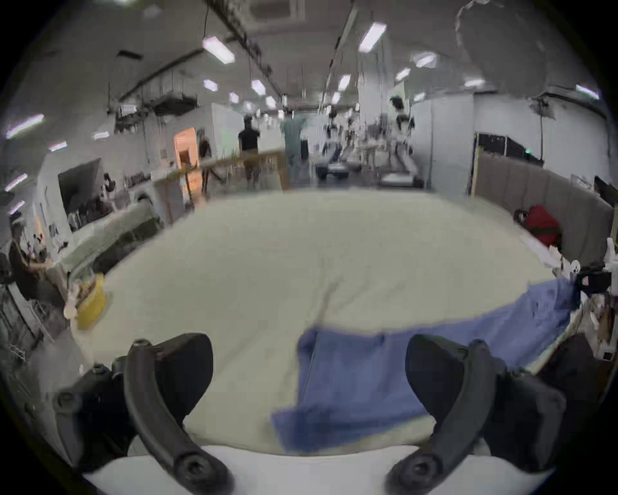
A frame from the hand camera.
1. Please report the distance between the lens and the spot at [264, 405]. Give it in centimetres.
16.8
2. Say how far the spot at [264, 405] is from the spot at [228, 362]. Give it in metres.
0.088
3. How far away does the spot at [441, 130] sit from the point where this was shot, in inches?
86.1
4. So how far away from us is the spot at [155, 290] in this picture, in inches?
14.5
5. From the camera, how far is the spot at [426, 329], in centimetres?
23.8
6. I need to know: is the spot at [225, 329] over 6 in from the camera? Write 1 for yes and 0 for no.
1
